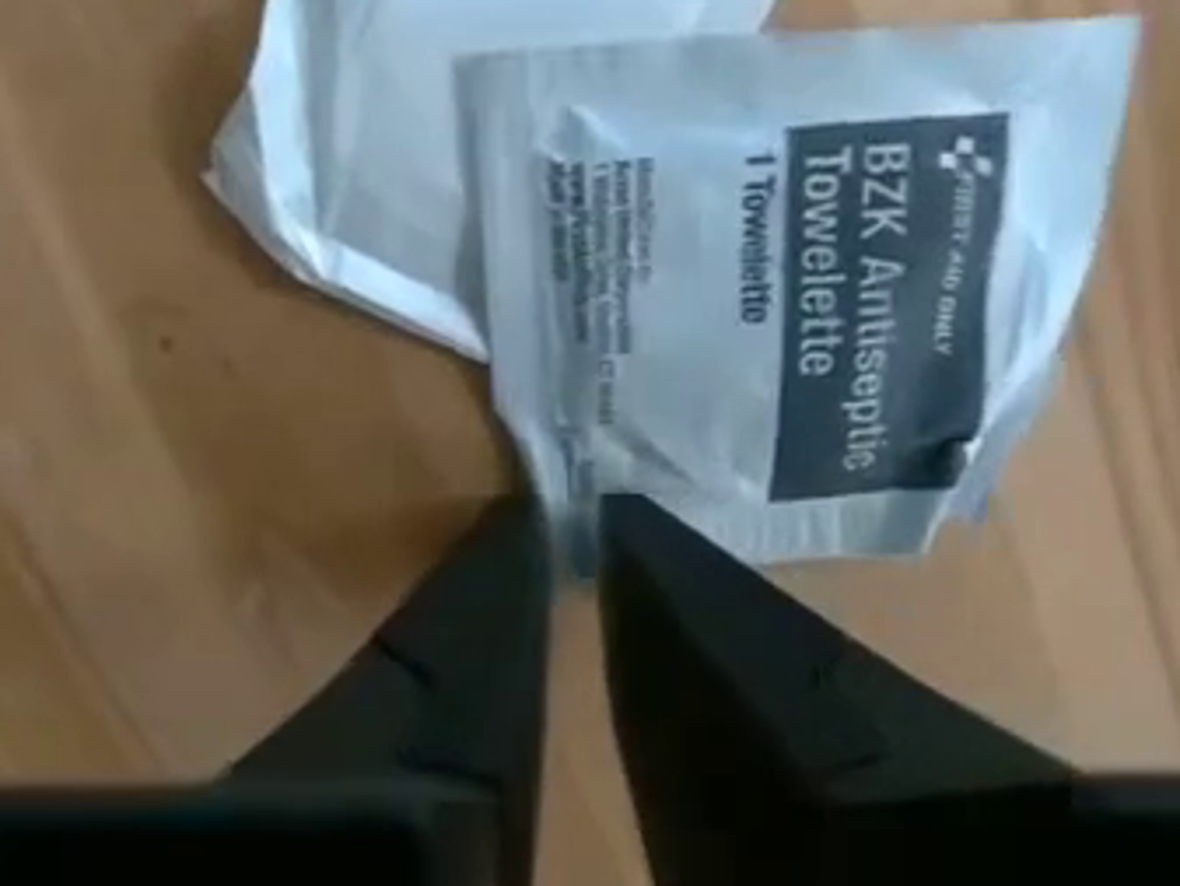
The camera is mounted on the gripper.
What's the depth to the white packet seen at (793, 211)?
9.9 cm
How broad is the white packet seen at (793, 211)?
5.7 cm
